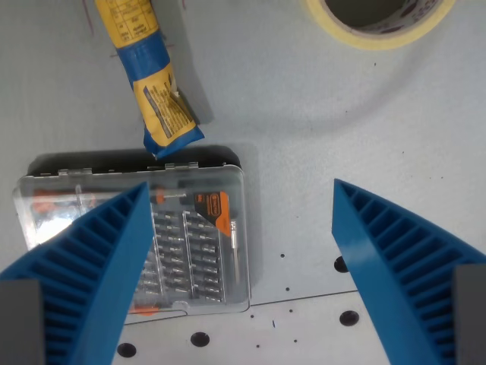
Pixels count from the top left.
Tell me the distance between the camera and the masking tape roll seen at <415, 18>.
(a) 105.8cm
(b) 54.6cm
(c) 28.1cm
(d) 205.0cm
c
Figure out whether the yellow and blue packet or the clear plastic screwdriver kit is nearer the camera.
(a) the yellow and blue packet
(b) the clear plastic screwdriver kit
a
